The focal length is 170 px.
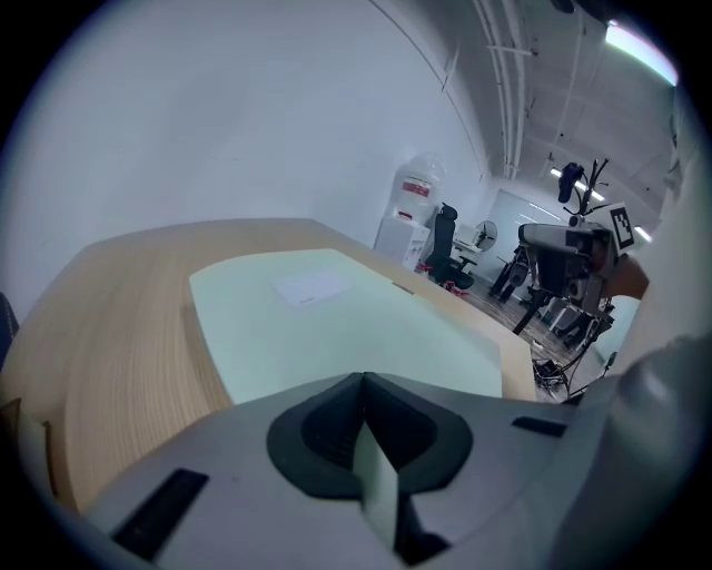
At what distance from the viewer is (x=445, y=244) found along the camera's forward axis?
1825 millimetres

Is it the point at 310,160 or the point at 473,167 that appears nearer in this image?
the point at 310,160

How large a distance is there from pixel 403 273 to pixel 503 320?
2.742 metres

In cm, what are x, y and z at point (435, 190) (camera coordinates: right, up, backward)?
(55.1, 69.2, -104.7)

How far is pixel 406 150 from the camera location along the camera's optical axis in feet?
3.309

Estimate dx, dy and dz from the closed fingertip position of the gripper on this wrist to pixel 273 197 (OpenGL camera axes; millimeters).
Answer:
(-383, 446, -527)

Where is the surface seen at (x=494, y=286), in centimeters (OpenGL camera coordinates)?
(302.0, 0.8, -314.1)

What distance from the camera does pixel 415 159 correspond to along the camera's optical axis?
97.1 centimetres

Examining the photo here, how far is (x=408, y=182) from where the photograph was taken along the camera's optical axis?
1042mm

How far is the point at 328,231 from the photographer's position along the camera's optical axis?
688 mm

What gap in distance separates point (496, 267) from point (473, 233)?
232.6cm

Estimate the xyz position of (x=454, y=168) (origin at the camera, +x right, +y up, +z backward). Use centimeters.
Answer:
(115.2, 142.9, -161.2)

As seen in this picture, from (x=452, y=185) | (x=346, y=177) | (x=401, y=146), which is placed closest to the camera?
(x=346, y=177)

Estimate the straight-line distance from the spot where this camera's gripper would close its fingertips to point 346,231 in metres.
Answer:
1.035

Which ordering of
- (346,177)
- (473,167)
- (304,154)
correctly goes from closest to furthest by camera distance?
1. (304,154)
2. (346,177)
3. (473,167)

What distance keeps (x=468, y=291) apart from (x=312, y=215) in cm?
297.6

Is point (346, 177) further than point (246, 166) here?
Yes

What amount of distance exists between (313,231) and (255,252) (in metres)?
0.303

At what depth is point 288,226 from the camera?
614 mm

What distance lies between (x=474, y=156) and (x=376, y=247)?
94.61 inches

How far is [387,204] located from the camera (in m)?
1.188

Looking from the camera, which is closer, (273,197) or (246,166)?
(246,166)

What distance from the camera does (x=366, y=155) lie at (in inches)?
32.73

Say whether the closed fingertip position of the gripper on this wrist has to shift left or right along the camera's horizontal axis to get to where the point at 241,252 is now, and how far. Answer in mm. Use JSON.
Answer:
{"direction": "left", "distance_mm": 295}

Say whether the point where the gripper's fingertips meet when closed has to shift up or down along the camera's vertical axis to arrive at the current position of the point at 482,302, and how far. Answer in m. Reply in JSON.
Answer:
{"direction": "down", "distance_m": 0.206}

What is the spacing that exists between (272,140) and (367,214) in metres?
0.737

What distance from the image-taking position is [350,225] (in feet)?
3.459
